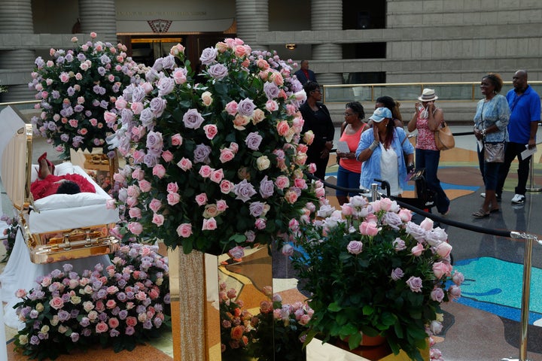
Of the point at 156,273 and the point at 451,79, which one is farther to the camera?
the point at 451,79

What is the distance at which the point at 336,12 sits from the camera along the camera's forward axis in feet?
78.1

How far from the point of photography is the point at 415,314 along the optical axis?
284cm

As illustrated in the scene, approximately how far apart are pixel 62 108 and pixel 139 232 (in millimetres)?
4373

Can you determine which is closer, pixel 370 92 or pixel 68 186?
pixel 68 186

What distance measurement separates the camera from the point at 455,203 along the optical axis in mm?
8156

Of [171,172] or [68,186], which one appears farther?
[68,186]

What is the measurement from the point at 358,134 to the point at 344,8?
23483mm

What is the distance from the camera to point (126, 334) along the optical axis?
168 inches

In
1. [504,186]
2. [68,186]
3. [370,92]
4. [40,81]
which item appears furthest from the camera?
[370,92]

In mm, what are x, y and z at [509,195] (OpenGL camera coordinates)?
(3249, -210, -8484)

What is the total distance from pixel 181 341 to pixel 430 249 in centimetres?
139

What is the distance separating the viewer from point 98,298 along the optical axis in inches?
166

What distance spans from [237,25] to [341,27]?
4.02 meters

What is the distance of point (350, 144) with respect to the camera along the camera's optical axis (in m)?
6.46

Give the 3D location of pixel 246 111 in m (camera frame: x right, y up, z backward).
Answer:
(-0.11, 0.32, -2.86)

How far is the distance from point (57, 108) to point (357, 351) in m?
5.28

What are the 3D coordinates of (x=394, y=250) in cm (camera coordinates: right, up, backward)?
(58, -33, -290)

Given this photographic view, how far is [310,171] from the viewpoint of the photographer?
3.39 metres

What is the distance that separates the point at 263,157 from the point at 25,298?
8.06 ft

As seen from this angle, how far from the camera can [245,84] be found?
3053 mm

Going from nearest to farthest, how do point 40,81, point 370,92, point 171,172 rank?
point 171,172, point 40,81, point 370,92

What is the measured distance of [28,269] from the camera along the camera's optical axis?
5.11 meters
